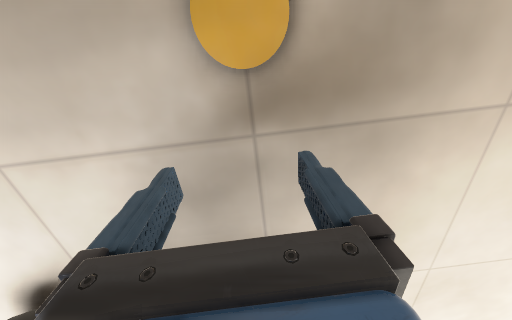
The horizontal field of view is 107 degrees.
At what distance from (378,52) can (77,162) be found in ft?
1.23

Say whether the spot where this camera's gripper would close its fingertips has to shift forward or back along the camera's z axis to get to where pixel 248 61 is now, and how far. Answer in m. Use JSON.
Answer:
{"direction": "forward", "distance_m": 0.030}

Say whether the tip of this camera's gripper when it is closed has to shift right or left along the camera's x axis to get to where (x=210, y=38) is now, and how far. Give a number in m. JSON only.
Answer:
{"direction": "left", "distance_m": 0.027}

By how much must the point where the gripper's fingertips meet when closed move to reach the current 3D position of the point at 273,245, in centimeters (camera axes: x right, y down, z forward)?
(1.9, 1.6, -9.1)

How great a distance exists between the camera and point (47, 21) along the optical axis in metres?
0.18

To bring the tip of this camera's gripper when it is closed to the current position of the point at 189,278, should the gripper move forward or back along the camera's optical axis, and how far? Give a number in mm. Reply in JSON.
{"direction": "back", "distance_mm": 98}

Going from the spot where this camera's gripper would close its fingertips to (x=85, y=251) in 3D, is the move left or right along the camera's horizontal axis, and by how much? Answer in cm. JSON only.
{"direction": "left", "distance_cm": 5.6}

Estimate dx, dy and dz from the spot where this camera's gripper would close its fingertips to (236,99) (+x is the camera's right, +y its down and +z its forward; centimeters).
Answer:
(-0.8, -8.0, 6.4)

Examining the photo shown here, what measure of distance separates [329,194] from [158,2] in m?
0.22

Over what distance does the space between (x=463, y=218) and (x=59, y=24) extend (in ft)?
1.97

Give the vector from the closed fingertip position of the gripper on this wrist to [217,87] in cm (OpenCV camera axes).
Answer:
(-2.9, -9.1, 5.8)

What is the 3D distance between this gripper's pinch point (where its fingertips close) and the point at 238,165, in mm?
102

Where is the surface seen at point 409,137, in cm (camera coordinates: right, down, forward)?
(20.2, -3.0, 25.1)

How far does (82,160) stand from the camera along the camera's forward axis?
238 millimetres

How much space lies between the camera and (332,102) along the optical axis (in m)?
0.23

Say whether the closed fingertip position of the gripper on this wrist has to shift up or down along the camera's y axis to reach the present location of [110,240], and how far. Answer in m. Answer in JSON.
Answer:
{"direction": "down", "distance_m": 0.023}

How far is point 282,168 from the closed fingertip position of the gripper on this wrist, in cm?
11.9

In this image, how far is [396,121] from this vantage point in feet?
0.79

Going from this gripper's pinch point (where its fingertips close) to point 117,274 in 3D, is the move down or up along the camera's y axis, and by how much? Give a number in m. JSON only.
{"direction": "down", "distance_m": 0.023}

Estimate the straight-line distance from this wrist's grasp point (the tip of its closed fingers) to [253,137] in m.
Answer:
0.10
